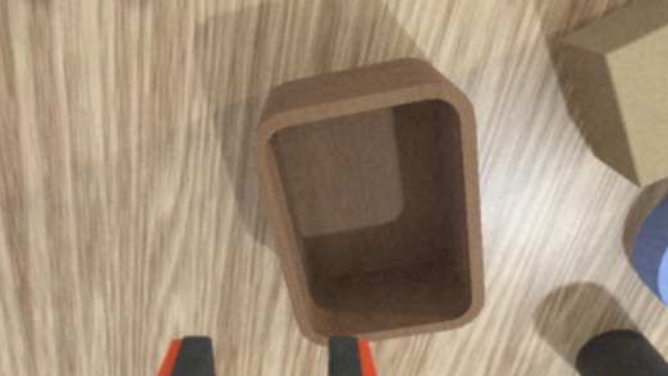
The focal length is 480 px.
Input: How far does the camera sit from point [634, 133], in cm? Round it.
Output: Roughly 23 cm from the viewpoint.
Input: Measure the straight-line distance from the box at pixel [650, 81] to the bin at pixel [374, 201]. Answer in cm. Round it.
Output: Around 14 cm.
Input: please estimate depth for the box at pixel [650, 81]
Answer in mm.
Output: 216 mm from the camera.
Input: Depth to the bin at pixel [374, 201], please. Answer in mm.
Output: Close to 280 mm.
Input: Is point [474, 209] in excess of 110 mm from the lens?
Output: Yes.
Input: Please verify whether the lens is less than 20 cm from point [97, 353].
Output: No.
